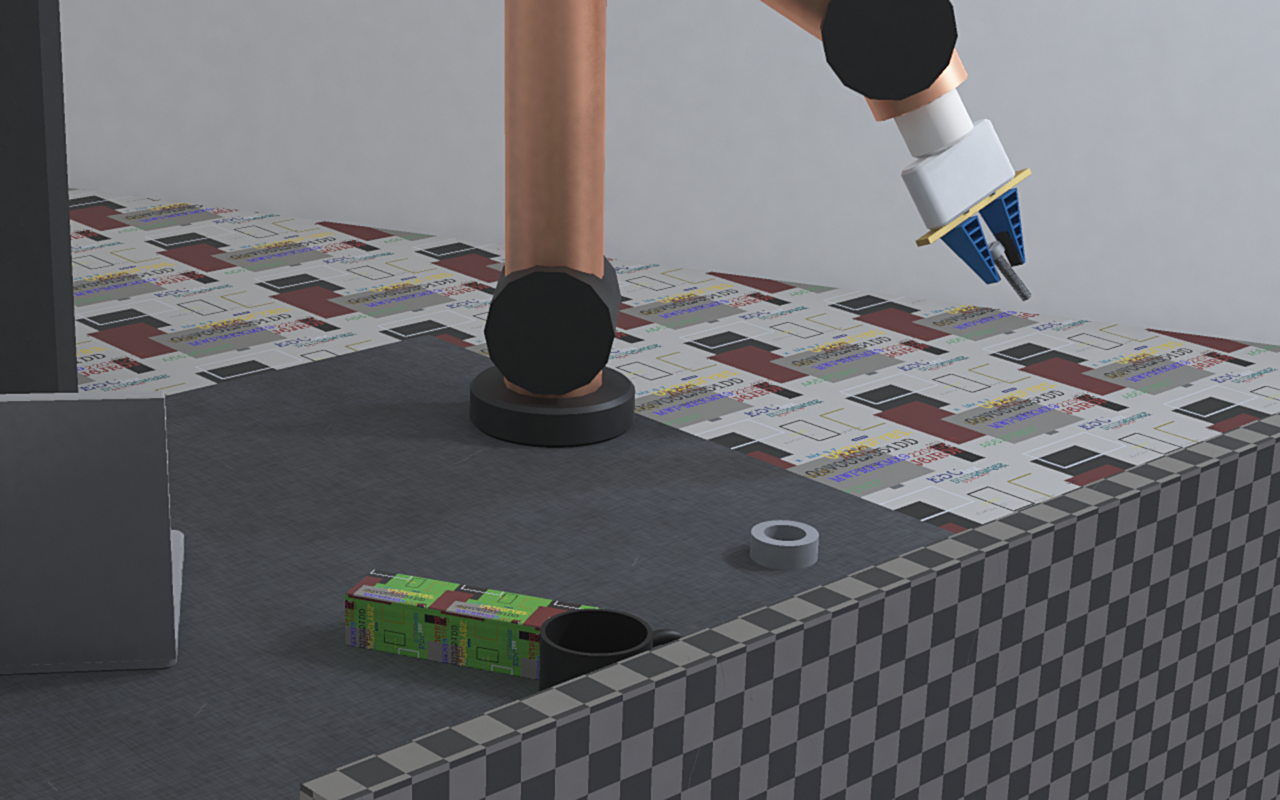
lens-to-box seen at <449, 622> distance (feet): 5.0
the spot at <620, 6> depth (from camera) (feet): 15.0
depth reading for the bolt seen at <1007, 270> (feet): 6.3
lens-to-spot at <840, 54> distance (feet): 6.0
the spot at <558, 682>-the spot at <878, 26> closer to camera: spot at <558, 682>
